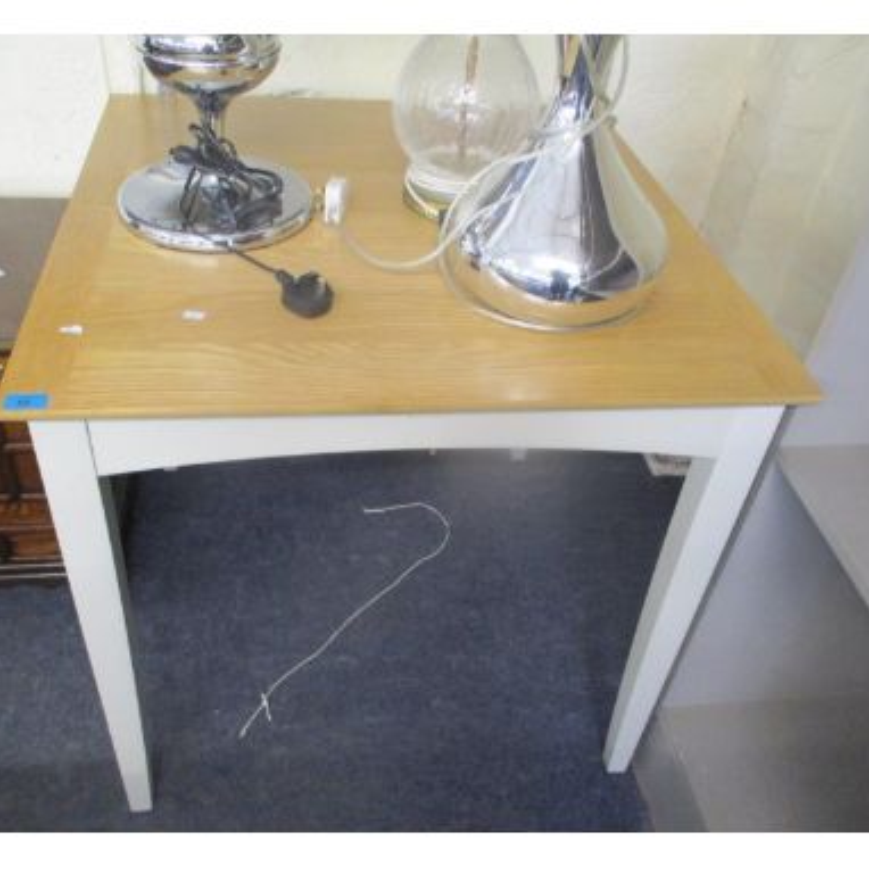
### The length of the round chrome lamp base plate is what?
roughly 0.7 feet

### What's the actual width across the teardrop shaped chrome lamp at (x=560, y=217)?
roughly 0.7 feet

### Tell me if the coiled black cord is wider than 0.5 feet.
no

### How wide should I open the fingers to get around the clear glass lamp at (x=460, y=112)?
roughly 0.5 feet

### Estimate how far from the lens the round chrome lamp base plate is.
roughly 4.1 feet

### Quick one: depth of the coiled black cord?
roughly 4.2 feet

### Quick one: the clear glass lamp at (x=460, y=112) or the teardrop shaped chrome lamp at (x=560, y=217), which is farther out from the camera?
the clear glass lamp

